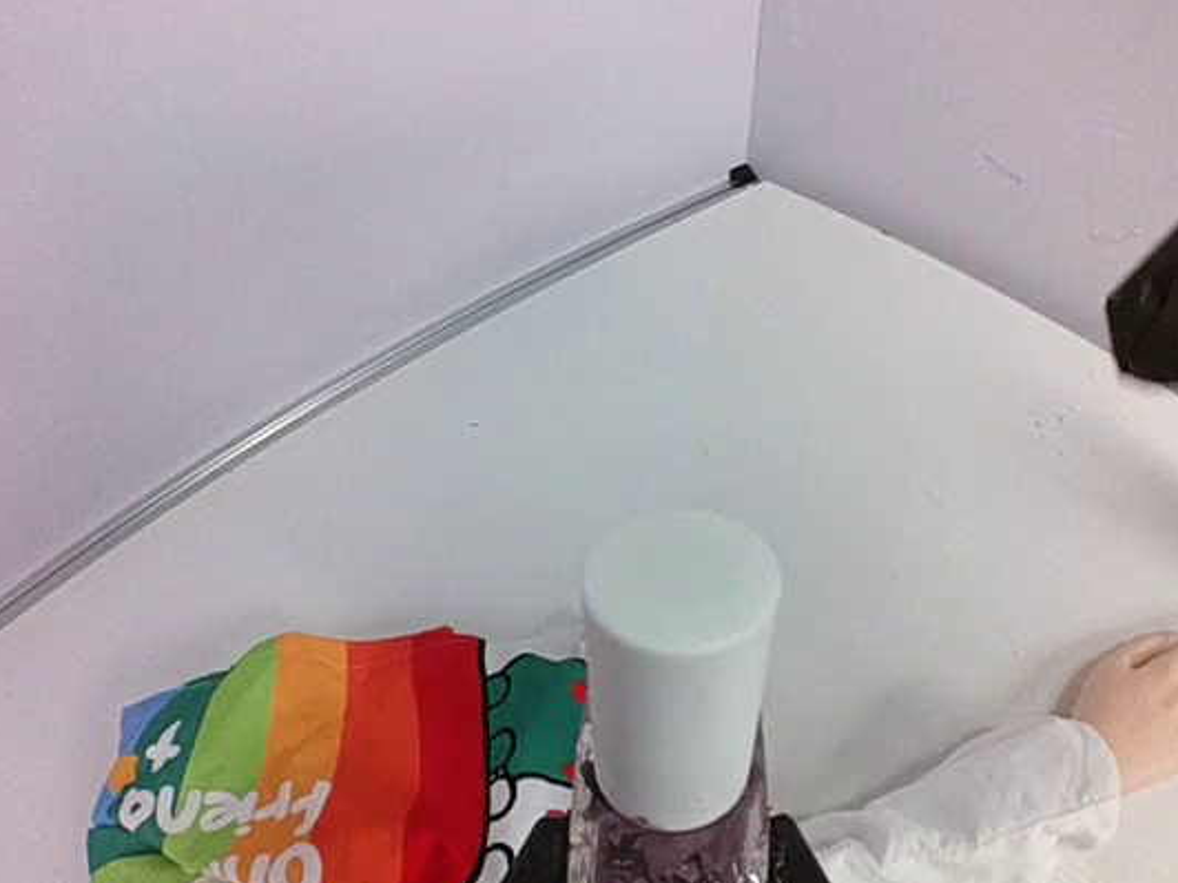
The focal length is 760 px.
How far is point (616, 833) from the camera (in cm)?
6.9
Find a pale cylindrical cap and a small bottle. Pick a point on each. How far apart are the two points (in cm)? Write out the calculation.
Pale cylindrical cap: at (678, 583), depth ≈ 5.8 cm
Small bottle: at (669, 828), depth ≈ 6.8 cm
Difference across the image ≈ 2.7 cm
Depth difference = 6.8 − 5.8 = 1.0 cm
Straight-line distance = √(difference across the image² + depth difference²) = √(2.7² + 1.0²) = 2.9 cm
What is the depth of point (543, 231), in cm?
68.2
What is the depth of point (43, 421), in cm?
39.8
